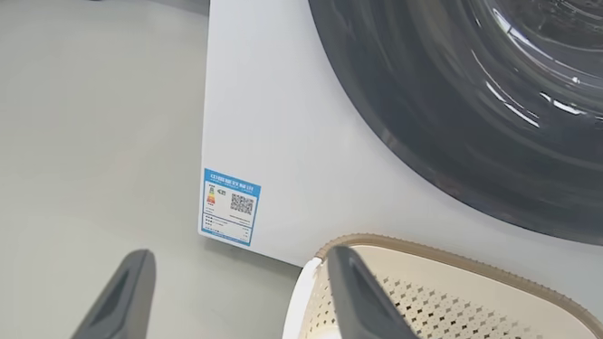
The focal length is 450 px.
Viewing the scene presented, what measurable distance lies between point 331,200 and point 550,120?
18.1cm

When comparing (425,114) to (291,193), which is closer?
(425,114)

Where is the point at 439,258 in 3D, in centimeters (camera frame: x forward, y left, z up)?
(39.6, -11.5, -7.6)

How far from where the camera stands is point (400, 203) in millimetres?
395

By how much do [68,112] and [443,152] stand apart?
54.5 centimetres

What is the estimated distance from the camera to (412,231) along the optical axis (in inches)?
16.27

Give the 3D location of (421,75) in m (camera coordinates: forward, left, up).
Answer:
(0.284, -0.071, 0.057)

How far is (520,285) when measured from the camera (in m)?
0.391

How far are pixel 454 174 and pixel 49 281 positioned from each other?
1.337 feet

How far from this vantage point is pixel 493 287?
39.3 cm

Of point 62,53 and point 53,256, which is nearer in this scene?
point 53,256

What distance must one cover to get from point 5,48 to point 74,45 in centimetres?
11.6

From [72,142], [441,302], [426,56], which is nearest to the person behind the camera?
[426,56]

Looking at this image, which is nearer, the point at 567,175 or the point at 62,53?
the point at 567,175

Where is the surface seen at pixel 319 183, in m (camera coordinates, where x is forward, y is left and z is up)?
(0.405, -0.015, -0.013)

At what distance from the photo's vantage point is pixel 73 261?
1.518ft

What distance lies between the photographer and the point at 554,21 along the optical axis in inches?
11.44

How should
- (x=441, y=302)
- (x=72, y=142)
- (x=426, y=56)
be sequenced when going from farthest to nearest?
(x=72, y=142), (x=441, y=302), (x=426, y=56)

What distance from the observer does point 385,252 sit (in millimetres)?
399

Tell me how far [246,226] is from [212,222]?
3.9 cm

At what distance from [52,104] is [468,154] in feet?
1.922

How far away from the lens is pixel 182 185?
1.868ft

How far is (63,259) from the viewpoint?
0.462m
